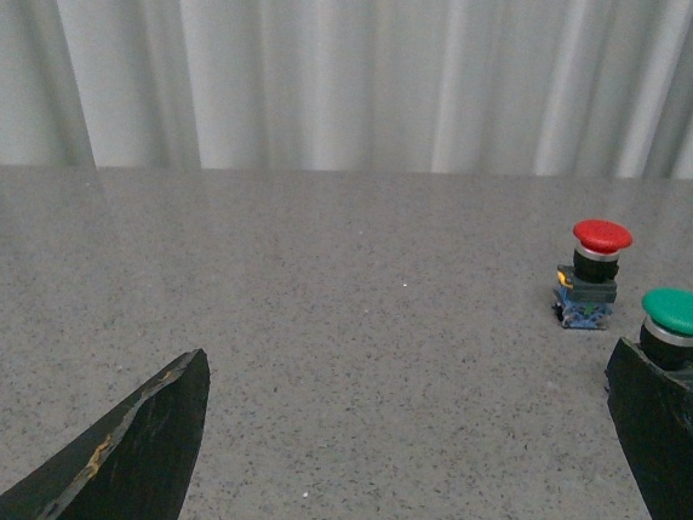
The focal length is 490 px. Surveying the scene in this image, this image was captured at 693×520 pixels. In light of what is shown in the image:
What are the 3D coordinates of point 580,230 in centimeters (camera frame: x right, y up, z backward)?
(16.5, 2.0, -33.6)

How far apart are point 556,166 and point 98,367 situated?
1.953 ft

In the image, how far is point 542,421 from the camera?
28.3 centimetres

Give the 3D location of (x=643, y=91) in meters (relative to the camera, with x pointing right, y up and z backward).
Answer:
(0.380, 0.215, -0.605)

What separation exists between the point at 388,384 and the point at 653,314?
0.519 ft

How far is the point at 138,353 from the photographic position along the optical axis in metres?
0.34

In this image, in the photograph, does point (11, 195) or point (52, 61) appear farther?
point (52, 61)

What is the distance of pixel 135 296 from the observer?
40.1cm

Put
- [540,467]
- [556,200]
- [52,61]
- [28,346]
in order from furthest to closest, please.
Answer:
1. [52,61]
2. [556,200]
3. [28,346]
4. [540,467]

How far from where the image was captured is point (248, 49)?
61.9 cm

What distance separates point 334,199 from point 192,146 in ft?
0.80

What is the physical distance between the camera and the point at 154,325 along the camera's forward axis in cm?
36.6

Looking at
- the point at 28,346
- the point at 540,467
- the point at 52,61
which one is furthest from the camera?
the point at 52,61

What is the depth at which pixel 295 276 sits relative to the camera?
426mm

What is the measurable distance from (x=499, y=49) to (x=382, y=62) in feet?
0.49

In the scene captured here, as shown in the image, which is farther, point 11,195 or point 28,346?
point 11,195

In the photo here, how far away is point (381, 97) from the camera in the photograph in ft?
2.10

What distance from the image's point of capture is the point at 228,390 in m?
0.31

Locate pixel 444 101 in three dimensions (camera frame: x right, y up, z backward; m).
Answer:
(0.125, 0.204, -0.618)

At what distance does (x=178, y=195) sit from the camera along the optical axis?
59.4cm

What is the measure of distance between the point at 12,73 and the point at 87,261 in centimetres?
36.8

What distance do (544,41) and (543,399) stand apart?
0.48 m

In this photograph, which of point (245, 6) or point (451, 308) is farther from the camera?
point (245, 6)
